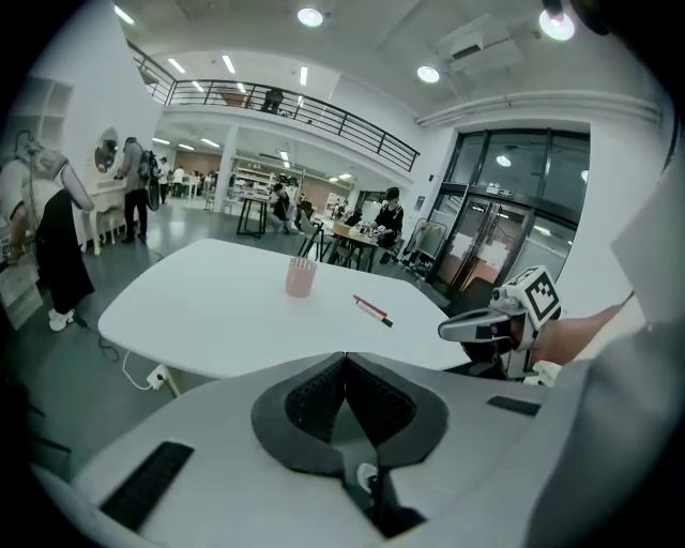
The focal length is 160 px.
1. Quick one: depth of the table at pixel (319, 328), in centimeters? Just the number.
40
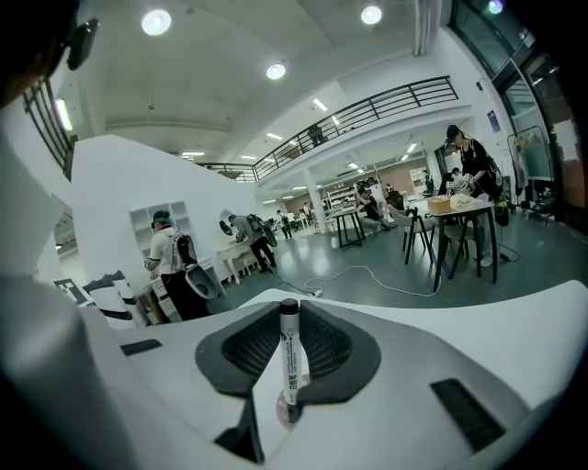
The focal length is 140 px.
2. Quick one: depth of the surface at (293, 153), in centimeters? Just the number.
481
